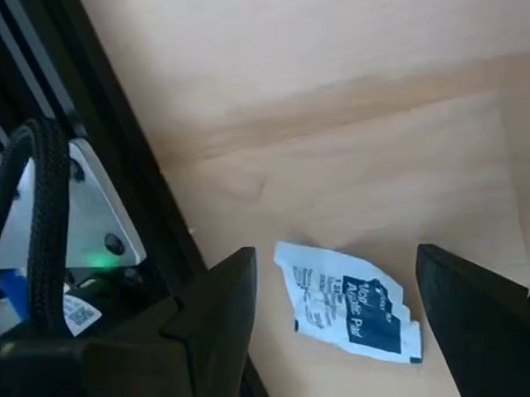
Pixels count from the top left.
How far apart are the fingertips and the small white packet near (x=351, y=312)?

About 3.2 centimeters.

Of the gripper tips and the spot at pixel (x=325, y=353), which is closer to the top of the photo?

The gripper tips.

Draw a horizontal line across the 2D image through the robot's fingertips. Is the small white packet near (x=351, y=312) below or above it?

Below.

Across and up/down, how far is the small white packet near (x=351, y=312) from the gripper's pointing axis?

Right: 0.8 centimeters, then down: 2.8 centimeters.

